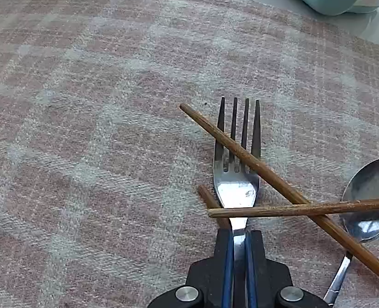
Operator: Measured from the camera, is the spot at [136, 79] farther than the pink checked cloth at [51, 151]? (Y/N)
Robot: Y
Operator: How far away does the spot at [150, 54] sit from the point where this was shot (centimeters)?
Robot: 18.0 centimeters
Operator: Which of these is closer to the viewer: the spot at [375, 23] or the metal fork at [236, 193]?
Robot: the metal fork at [236, 193]
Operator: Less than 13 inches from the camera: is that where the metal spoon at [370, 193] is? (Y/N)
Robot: Y
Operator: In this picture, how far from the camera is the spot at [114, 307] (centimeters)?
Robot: 11.3 centimeters
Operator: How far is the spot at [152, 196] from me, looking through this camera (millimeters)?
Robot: 138 millimeters
